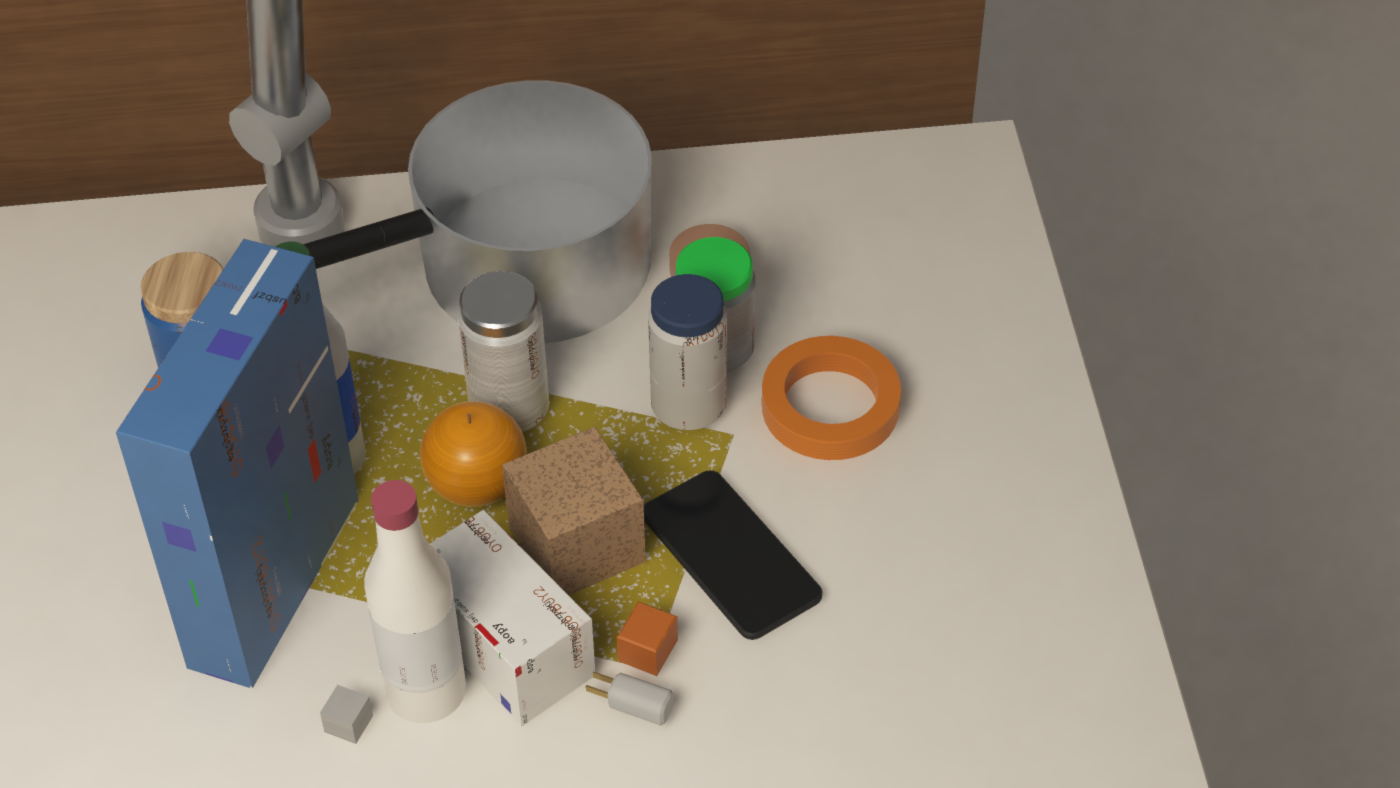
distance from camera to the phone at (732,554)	185 centimetres
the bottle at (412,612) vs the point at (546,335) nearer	The bottle at (412,612)
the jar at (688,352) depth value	186 centimetres
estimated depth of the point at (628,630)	177 centimetres
